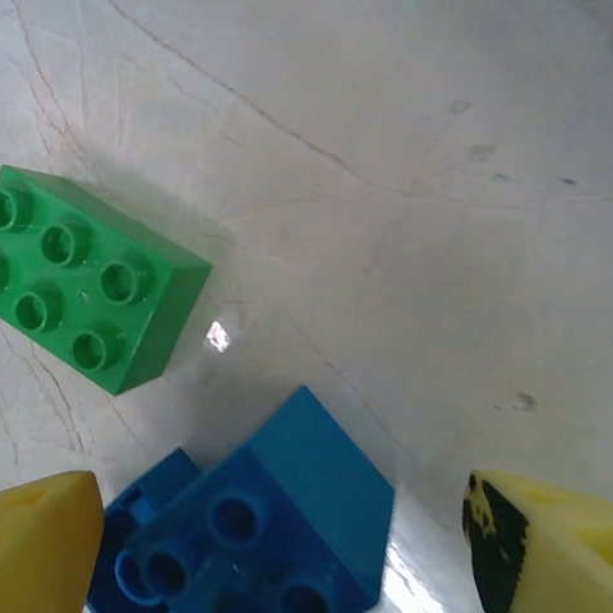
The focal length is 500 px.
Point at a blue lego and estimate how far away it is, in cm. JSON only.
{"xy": [281, 529], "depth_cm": 8.2}
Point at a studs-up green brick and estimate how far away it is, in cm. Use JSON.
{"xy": [70, 271], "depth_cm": 10.8}
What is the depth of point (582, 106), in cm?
9.3
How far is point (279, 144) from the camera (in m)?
0.110
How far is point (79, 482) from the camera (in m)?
0.085
